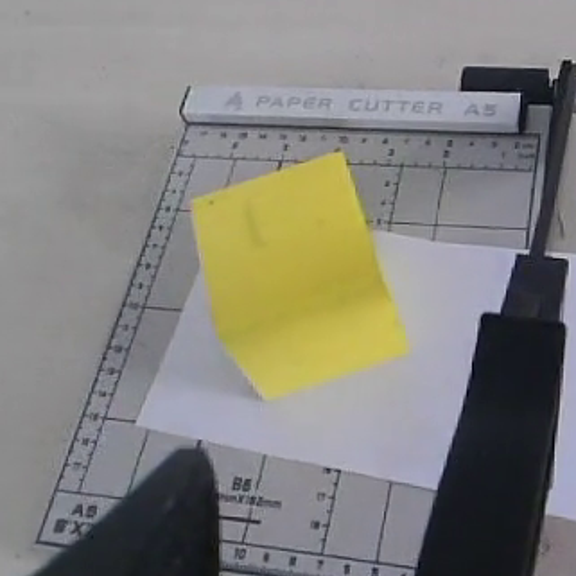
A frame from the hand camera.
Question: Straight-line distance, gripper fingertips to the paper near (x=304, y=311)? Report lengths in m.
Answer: 0.182

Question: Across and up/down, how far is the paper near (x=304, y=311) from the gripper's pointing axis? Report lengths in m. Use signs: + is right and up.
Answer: -0.032, -0.044

